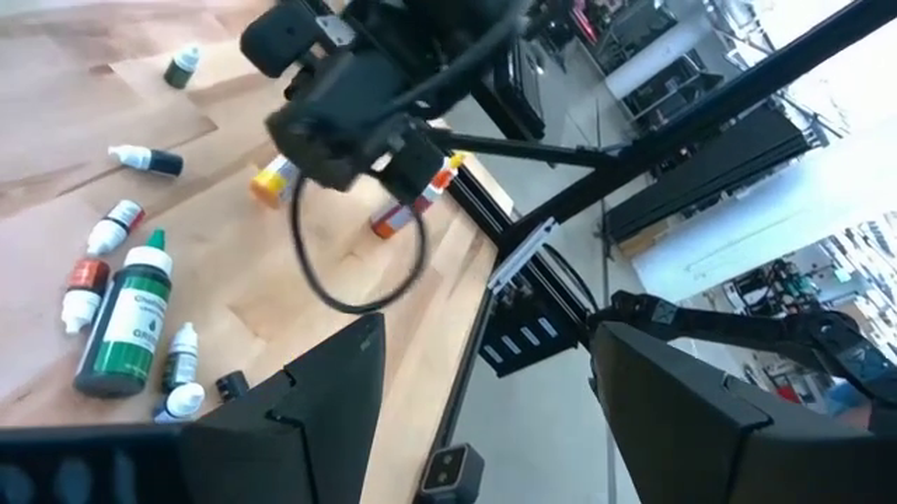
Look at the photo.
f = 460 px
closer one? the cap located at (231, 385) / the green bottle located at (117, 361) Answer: The green bottle.
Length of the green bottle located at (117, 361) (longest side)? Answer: About 4.7 inches.
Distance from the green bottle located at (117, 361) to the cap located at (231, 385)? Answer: About 3.0 inches.
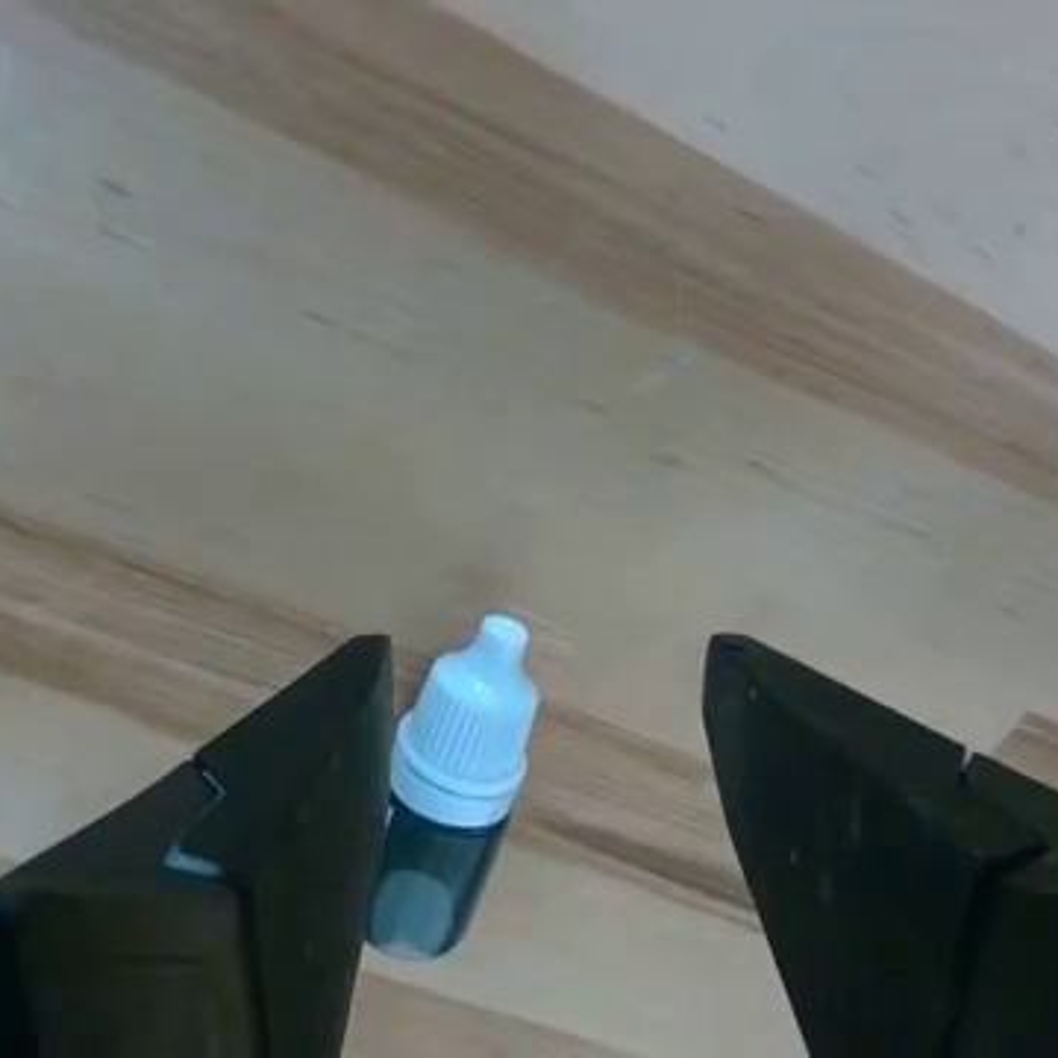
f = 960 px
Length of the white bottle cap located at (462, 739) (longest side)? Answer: About 1.1 inches.
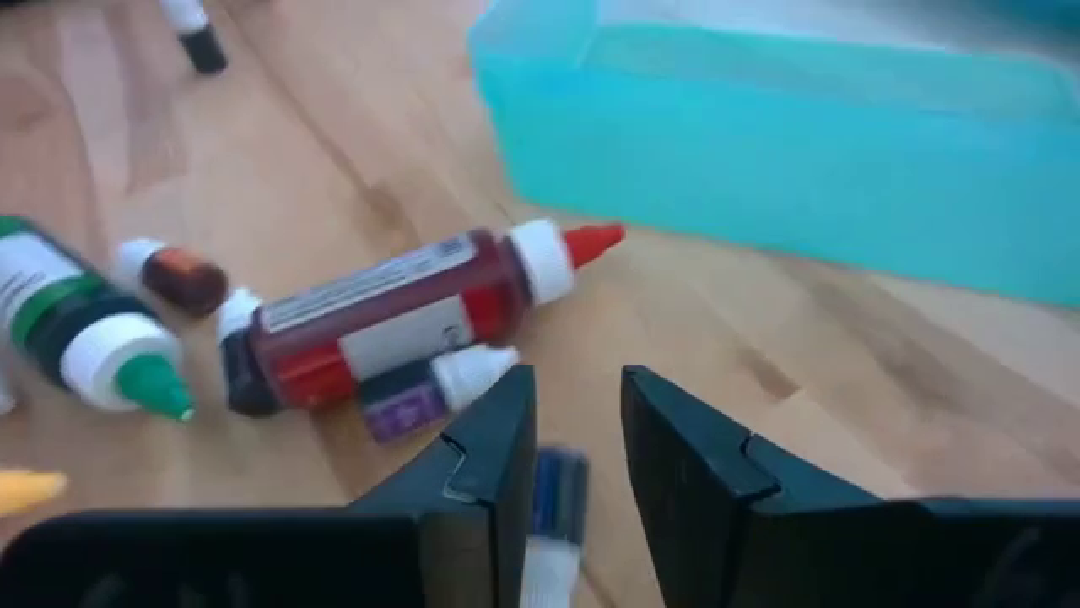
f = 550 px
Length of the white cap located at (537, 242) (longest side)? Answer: About 1.0 inches.
